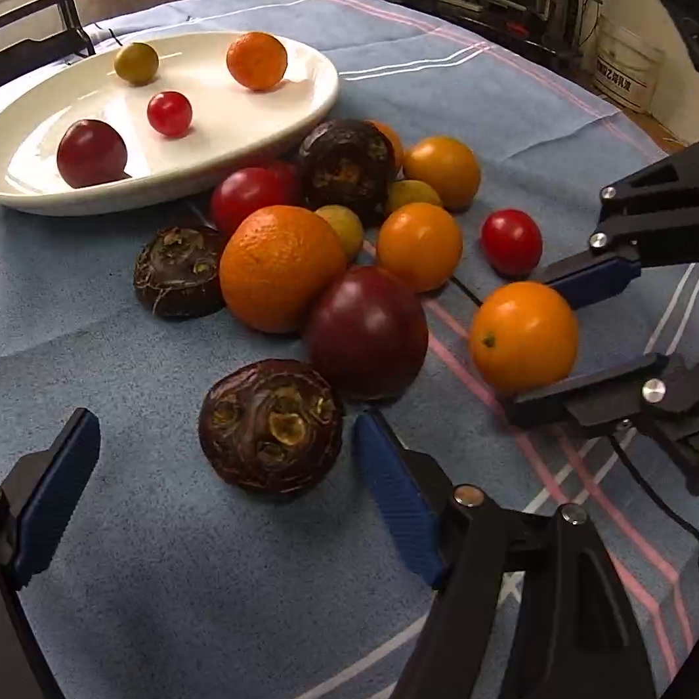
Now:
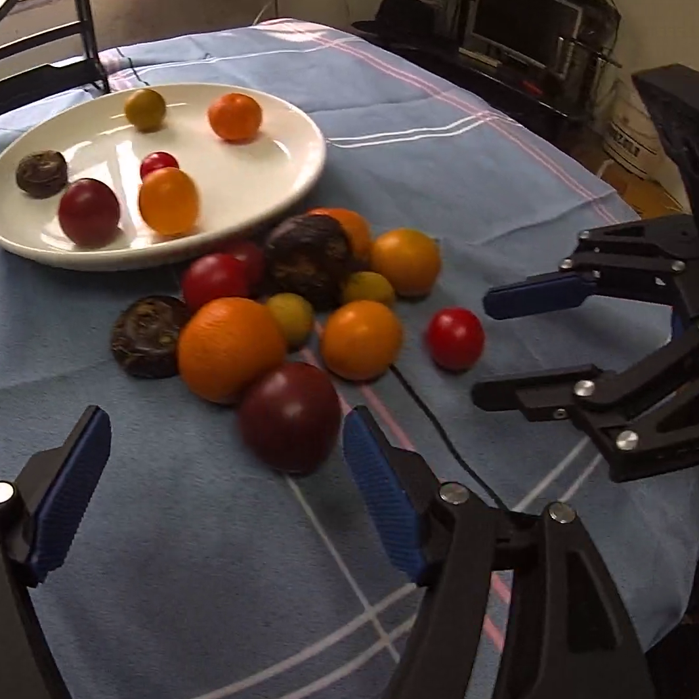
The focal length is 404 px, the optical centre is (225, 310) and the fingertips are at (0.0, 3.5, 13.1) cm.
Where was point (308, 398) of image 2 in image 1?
[390, 305]
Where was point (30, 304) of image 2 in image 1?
[36, 260]
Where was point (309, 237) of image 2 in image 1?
[349, 139]
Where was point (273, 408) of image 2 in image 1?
[350, 322]
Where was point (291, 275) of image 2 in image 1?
[333, 184]
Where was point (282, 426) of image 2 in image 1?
[365, 341]
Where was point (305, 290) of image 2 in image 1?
[350, 200]
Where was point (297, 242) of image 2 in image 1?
[336, 144]
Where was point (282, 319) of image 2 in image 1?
[335, 226]
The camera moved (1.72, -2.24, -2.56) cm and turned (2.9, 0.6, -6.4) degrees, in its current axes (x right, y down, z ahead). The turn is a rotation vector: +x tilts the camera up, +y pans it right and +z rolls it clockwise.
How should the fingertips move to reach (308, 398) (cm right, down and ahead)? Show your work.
Same point in image 1: (390, 305)
Lens distortion: too large to triangulate
Estimated depth ≈ 13.8 cm
Right of the camera = (x - centre x) × depth / focal length = (308 - 225) × 13.8 / 404 = 2.8 cm
Down from the camera = (y - centre y) × depth / focal length = (398 - 310) × 13.8 / 404 = 3.0 cm
From the fingertips = (right, down, depth) - fingertips = (2.8, 3.0, 13.8) - (0.0, 3.5, 13.1) = (2.8, -0.5, 0.7) cm
Between the fingers? maybe
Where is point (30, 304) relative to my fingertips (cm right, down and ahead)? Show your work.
Same point in image 1: (36, 260)
Lens distortion: too large to triangulate
Estimated depth ≈ 21.7 cm
Right of the camera ≈ -11.4 cm
Down from the camera ≈ -0.4 cm
From the fingertips = (right, down, depth) - fingertips = (-11.4, -0.4, 21.7) - (0.0, 3.5, 13.1) = (-11.4, -3.9, 8.6) cm
Between the fingers? no
